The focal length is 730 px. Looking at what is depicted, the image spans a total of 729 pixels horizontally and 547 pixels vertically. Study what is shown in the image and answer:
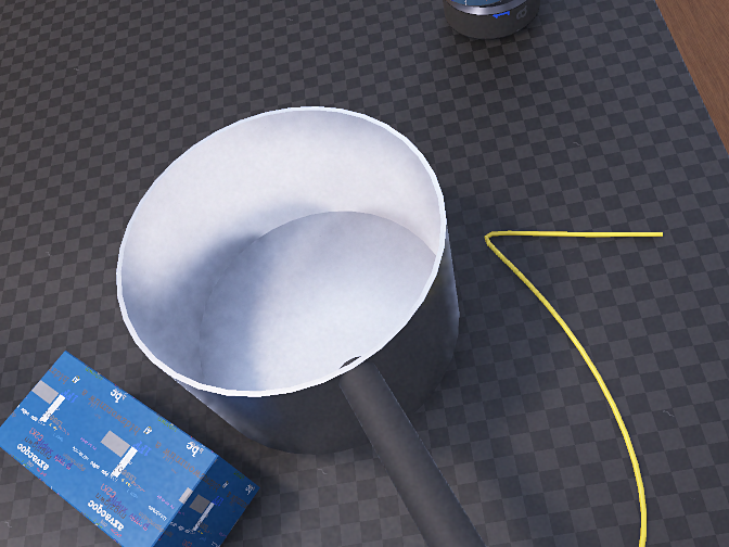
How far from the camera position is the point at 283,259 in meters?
0.556

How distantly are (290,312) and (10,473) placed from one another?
225 millimetres

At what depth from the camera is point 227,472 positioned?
1.404 ft

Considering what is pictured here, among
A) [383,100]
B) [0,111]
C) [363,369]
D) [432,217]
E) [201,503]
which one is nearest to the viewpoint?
[363,369]

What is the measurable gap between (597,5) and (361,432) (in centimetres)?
42.6

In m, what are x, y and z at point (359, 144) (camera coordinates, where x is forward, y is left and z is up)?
(0.489, 0.003, 0.086)

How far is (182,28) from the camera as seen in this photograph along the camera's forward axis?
726 mm

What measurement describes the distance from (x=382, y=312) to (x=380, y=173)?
9.8 centimetres

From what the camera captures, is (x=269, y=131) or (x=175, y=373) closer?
(x=175, y=373)

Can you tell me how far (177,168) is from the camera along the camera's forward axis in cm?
47.7

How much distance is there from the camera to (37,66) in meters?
0.741

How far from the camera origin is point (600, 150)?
552 mm

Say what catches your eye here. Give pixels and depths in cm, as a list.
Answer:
- box (123, 461): 42.1 cm
- pot (304, 292): 53.7 cm

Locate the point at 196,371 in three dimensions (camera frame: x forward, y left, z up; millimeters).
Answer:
(507, 116, -68)

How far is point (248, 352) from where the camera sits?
20.52 inches

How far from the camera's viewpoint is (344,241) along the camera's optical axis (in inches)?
21.76

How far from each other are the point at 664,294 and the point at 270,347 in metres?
0.273

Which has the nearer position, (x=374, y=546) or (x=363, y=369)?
(x=363, y=369)
